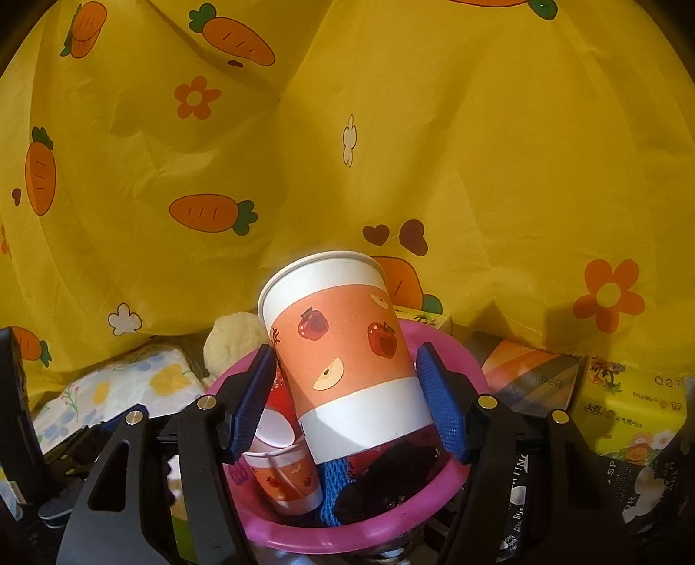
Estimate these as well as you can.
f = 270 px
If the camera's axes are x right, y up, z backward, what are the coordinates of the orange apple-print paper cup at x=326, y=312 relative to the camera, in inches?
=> (-0.3, -0.4, -4.1)
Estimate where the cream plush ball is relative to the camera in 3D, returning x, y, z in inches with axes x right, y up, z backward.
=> (-6.8, -3.1, -15.8)
